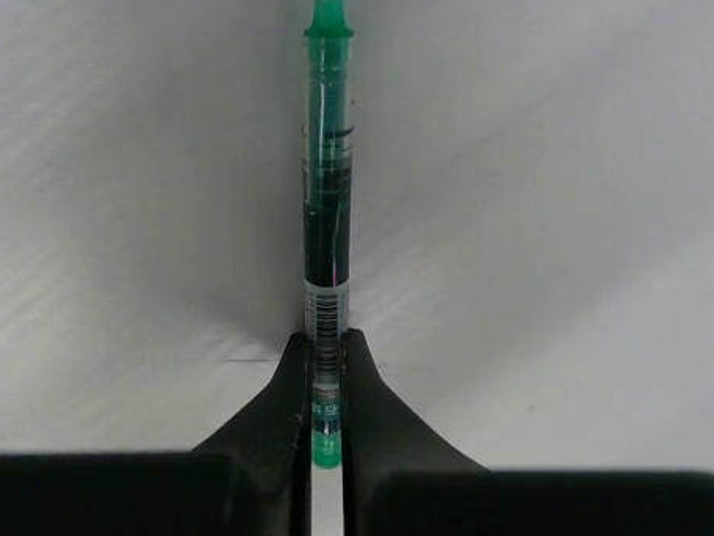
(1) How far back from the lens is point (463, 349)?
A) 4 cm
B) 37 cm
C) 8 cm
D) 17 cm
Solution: D
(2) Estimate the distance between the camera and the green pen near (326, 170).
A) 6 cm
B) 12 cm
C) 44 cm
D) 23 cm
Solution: B
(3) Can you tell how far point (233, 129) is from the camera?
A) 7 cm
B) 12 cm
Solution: B
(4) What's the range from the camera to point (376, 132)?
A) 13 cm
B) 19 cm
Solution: A
